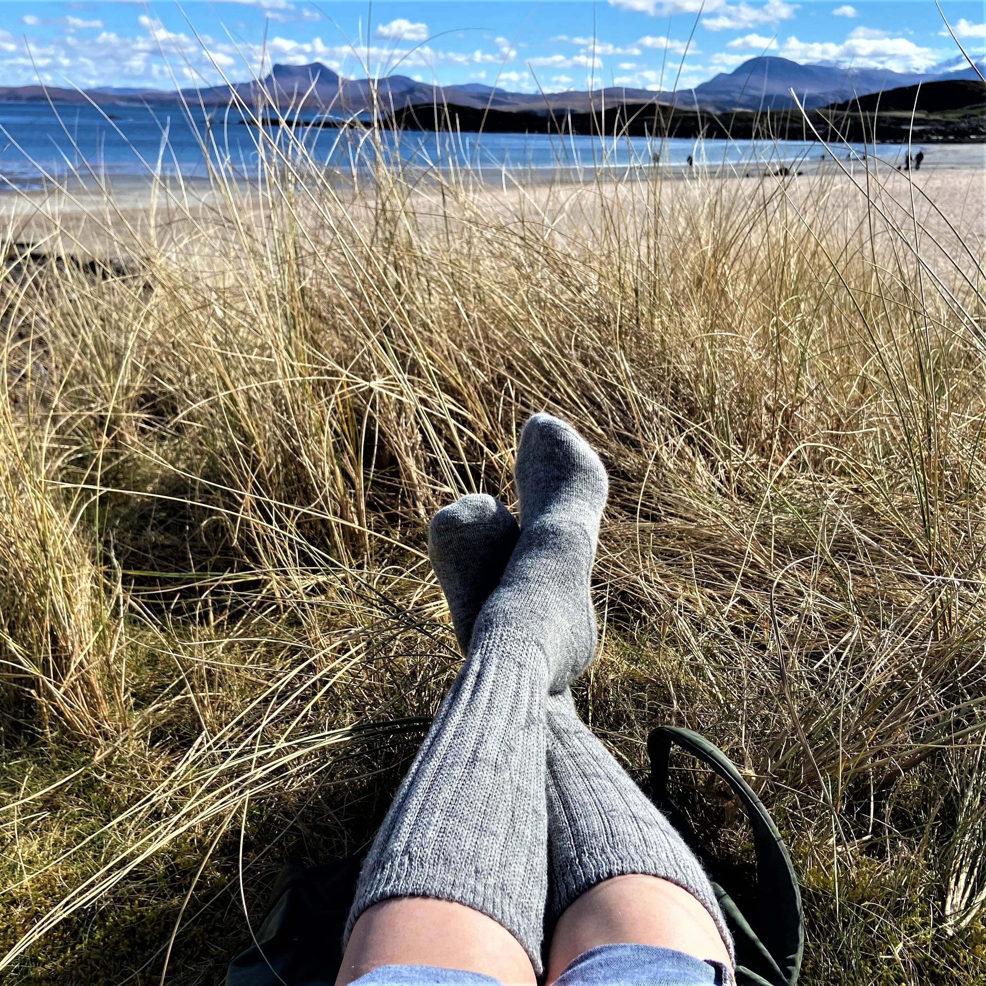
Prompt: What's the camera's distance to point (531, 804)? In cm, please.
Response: About 79.5 centimetres.

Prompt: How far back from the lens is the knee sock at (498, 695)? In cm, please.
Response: About 83.0 centimetres.

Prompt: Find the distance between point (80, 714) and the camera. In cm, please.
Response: About 99.9 centimetres.

